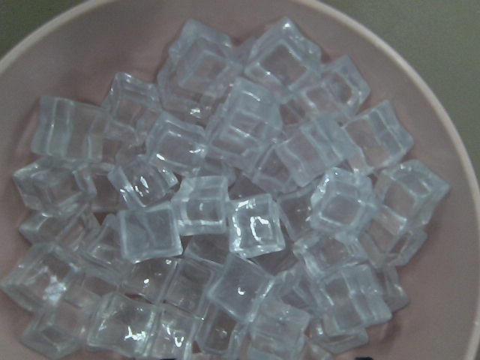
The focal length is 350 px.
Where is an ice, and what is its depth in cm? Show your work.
Pixel: (253, 217)
Edges: (247, 198), (259, 254)
Span in the image = sqrt((259 - 247)**2 + (254 - 198)**2) = 57 px
Actual span ~ 2.7 cm
Distance = focal length * actual span / span in the image = 350 * 2.7 / 57 = 16.6 cm
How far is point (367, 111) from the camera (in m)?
0.151
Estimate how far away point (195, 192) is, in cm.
16.0
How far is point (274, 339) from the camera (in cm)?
16.4
